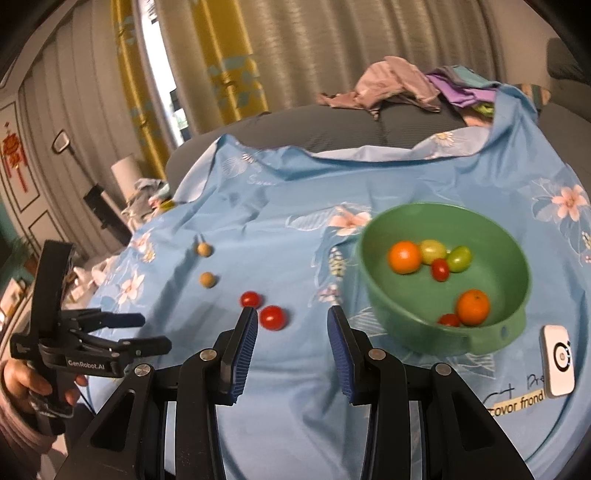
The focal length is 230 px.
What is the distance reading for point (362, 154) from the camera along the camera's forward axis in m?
0.56

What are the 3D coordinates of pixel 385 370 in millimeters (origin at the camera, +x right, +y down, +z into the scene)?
(31, 41, 67)

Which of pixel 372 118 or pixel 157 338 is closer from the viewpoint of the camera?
pixel 157 338

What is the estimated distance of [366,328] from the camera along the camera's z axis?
23.6cm

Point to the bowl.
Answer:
(384, 295)

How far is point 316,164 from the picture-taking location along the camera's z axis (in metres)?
0.60

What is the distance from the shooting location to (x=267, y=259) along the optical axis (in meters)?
0.38

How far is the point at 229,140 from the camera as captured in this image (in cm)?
61.9

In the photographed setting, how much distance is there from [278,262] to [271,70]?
984 millimetres

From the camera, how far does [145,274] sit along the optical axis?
42.1cm

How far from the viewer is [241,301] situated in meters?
0.29

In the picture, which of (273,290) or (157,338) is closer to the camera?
(157,338)

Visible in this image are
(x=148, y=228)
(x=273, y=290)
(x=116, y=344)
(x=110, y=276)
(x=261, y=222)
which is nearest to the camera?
(x=116, y=344)

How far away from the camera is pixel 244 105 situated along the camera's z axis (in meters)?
0.92

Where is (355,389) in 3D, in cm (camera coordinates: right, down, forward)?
(2.0, 4.6, 6.5)

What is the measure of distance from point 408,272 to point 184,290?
35.6cm

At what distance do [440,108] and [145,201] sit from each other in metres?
1.07

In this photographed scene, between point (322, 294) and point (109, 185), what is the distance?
166.9 centimetres
